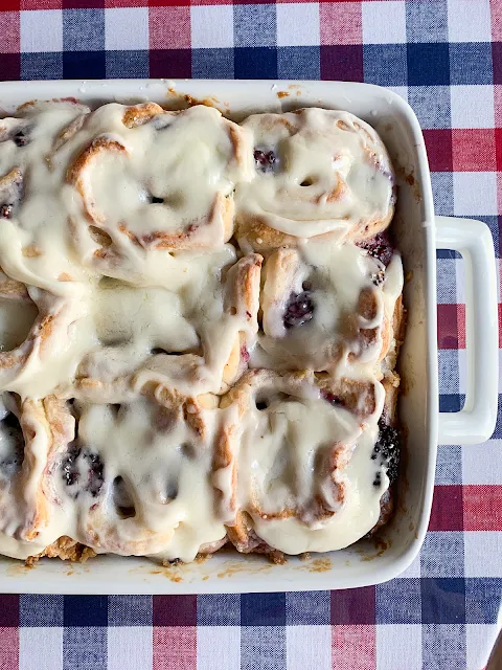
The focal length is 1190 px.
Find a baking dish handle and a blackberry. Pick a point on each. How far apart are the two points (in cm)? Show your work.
Baking dish handle: at (475, 332), depth ~ 54.8 cm
Blackberry: at (387, 449), depth ~ 54.1 cm
Difference across the image ~ 6.7 cm
Depth difference = 54.8 - 54.1 = 0.7 cm
Total distance = sqrt(difference across the image**2 + depth difference**2) = sqrt(6.7**2 + 0.7**2) = 6.7 cm
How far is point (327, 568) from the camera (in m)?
0.548
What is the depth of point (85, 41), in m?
0.601
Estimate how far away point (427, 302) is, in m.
0.526
